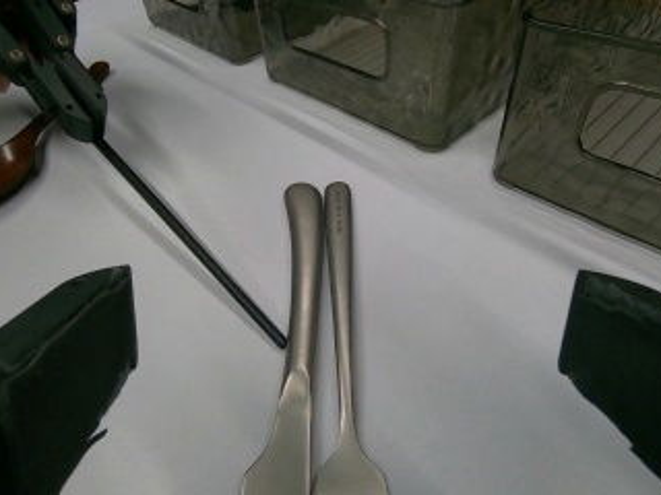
Question: How far away does the surface at (405, 133) sit from the point where this was shot? No need to be exact.
Answer: ~249 millimeters

Question: Could you estimate how far the spoon located at (341, 302) is from the camera? No need to be exact.
Answer: ~177 millimeters

Question: Find the difference in distance from the camera, the surface at (40, 209) versus the surface at (104, 306). No need to be exact.
Answer: ~171 millimeters

Question: Say which is more distant from the camera: the surface at (424, 159) or the surface at (410, 378).
Answer: The surface at (424, 159)

